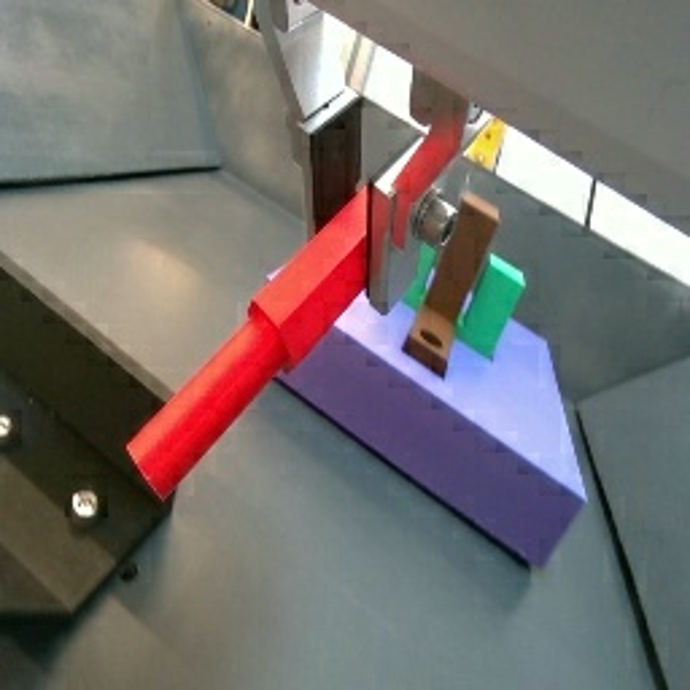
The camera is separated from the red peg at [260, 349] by 12.0 cm.
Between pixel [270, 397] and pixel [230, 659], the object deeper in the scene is pixel [270, 397].
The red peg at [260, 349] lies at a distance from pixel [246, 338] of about 0.5 cm.
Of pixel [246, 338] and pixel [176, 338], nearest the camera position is pixel [246, 338].
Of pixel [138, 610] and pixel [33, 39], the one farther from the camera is pixel [33, 39].
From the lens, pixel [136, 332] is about 28.5 cm away.
